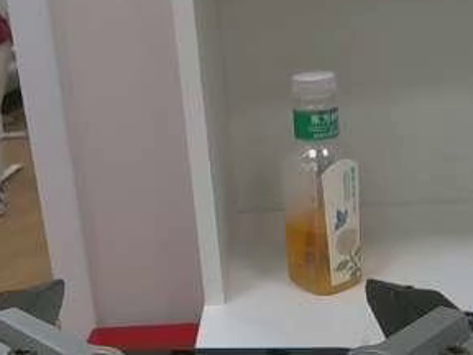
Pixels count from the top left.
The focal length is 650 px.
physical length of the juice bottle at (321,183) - 20 centimeters
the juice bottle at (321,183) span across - 6 centimeters
